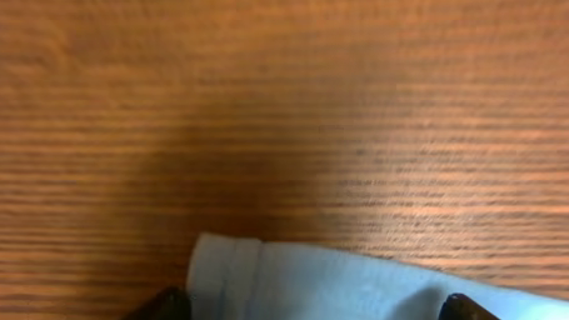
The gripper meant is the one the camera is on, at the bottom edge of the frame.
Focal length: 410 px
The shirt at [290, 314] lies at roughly 10 centimetres from the camera.
